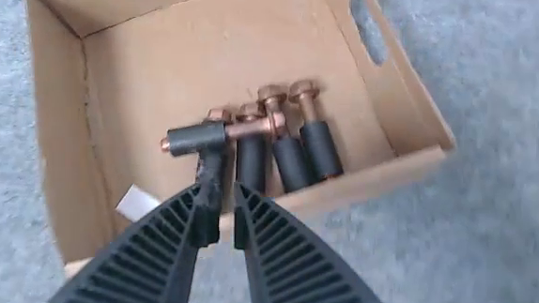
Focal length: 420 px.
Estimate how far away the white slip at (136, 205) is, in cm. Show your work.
Real size ≈ 1.9 cm
Edge pixels: (128, 218), (147, 192)
Apparent size = √((147 - 128)² + (218 - 192)²) = 32 px
Distance from the camera = focal length · real size / apparent size = 420 · 1.9 / 32 = 24.9 cm
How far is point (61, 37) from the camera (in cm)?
28.4
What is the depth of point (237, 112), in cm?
28.4
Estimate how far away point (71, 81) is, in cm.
27.8
